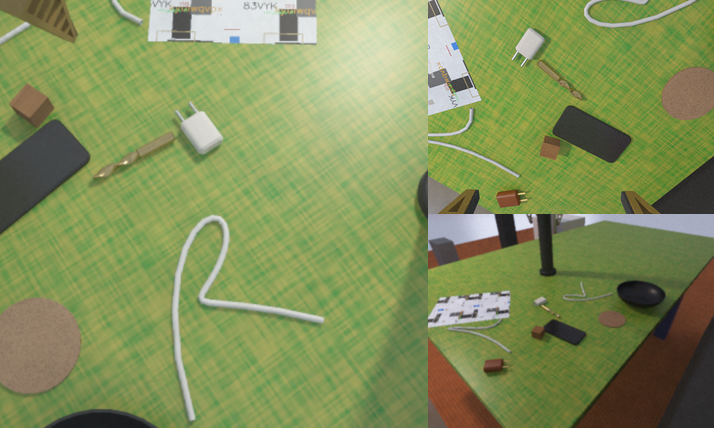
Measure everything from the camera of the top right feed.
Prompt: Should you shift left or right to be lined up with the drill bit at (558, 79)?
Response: right

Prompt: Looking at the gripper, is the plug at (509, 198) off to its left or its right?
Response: left

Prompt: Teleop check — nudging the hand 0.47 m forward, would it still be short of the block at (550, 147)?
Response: No

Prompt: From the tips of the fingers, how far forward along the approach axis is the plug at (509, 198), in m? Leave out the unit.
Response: 0.306

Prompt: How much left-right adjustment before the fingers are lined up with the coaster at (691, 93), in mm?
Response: 251 right

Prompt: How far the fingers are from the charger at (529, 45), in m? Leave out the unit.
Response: 0.299

